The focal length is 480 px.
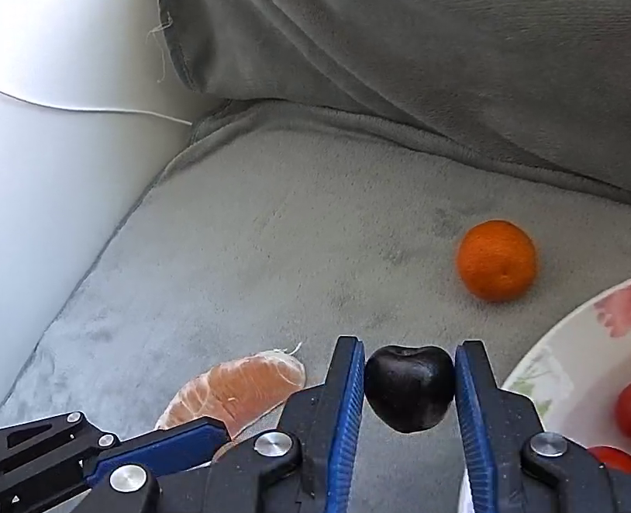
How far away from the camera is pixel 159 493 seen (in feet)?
0.249

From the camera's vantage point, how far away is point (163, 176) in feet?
1.435

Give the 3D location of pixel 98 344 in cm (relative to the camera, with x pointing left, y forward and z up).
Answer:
(17.3, 34.5, -6.9)

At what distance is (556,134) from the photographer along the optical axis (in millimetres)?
213

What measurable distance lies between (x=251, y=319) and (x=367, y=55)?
168mm

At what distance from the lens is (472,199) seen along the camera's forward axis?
0.256m

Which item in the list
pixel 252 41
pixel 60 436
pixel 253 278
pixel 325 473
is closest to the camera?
pixel 325 473

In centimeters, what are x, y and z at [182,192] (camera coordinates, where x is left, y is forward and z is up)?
(11.8, 40.6, 5.4)

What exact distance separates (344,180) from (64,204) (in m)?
0.266

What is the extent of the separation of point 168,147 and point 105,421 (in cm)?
26.9

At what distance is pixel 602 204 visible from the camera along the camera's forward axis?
0.212m

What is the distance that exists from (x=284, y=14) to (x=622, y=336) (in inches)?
10.68

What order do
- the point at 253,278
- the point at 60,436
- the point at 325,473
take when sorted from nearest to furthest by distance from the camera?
the point at 325,473 < the point at 60,436 < the point at 253,278

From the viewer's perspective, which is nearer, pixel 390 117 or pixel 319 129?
pixel 390 117

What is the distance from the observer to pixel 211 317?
11.87 inches

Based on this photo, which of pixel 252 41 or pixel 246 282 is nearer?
pixel 246 282

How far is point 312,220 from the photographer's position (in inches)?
12.10

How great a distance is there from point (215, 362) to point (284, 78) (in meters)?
0.208

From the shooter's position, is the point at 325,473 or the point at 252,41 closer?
the point at 325,473

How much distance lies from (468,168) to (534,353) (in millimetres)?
143

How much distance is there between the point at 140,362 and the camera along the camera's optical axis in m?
0.308

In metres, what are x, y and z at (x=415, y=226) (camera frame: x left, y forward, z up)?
(-0.056, 0.265, 0.017)

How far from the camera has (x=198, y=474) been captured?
0.271ft
